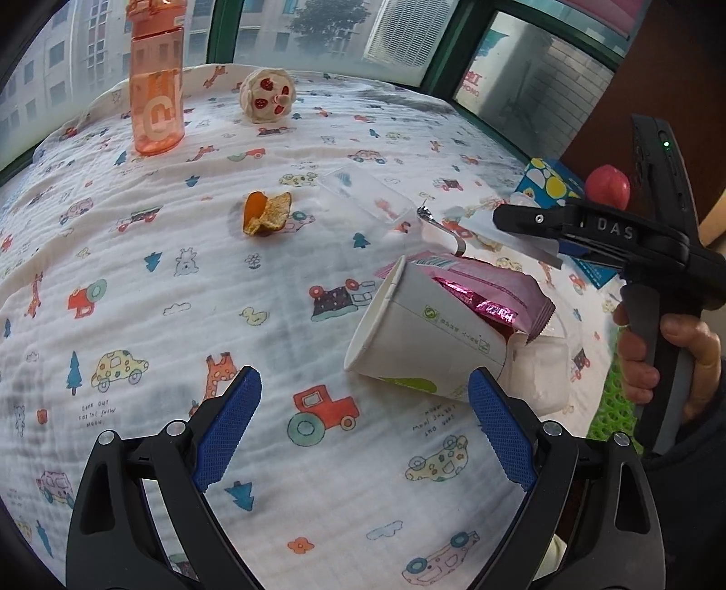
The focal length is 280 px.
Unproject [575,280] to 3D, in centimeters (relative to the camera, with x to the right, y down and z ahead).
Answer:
(30.1, -1.9, 32.0)

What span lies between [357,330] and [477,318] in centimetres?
7.9

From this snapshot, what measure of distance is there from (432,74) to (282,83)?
0.583 metres

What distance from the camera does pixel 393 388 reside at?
175 mm

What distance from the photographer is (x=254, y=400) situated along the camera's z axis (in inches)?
4.08

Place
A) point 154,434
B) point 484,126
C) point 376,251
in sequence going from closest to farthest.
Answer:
point 154,434 < point 376,251 < point 484,126

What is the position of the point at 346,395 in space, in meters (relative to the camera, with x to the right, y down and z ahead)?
(-0.012, 0.063, 0.165)

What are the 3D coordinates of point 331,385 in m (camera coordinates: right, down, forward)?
(-0.021, 0.057, 0.167)

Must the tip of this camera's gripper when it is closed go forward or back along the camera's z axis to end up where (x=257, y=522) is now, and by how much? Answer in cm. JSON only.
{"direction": "back", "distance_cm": 2.5}

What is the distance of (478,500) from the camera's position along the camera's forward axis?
0.138 metres

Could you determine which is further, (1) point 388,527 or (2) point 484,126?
(2) point 484,126

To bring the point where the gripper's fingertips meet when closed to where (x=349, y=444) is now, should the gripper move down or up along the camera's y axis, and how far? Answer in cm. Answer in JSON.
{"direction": "down", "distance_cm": 5.4}

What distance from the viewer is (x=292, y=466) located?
13.1 centimetres

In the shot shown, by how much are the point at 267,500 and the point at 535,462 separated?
0.133m

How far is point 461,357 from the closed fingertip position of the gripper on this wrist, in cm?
5.5

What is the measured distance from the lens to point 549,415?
0.188m

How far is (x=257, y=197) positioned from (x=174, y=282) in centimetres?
9.8

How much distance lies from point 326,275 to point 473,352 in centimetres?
12.2

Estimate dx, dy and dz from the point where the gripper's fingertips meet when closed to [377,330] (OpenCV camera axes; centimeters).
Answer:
(0.6, -1.7, 0.6)

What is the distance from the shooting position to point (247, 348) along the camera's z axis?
0.164 m

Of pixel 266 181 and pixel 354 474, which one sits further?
pixel 266 181

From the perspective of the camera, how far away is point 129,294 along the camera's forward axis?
0.153 m

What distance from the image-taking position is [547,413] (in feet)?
0.614

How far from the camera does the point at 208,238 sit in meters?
0.200

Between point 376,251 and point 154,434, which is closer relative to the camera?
point 154,434

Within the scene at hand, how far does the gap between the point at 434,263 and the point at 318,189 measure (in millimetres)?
153

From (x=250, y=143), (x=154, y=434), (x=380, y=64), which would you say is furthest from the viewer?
(x=380, y=64)
